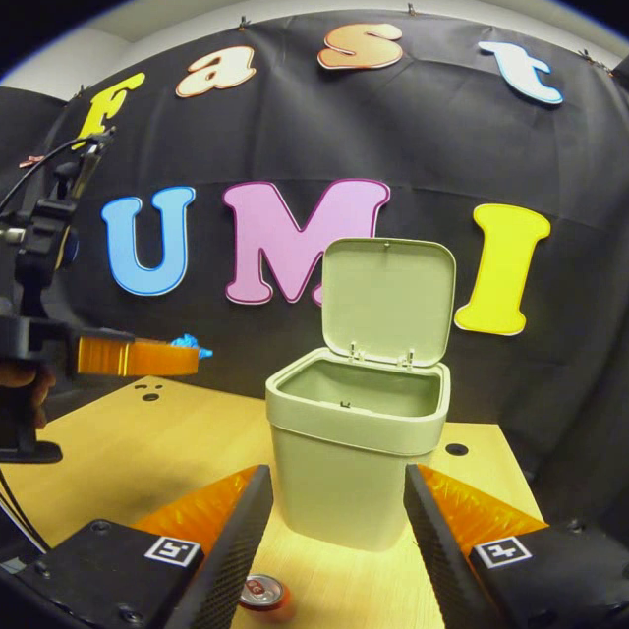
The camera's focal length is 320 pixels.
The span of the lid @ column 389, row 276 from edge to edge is 19.2 cm.
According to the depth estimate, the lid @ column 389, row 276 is 43.4 cm from the camera.
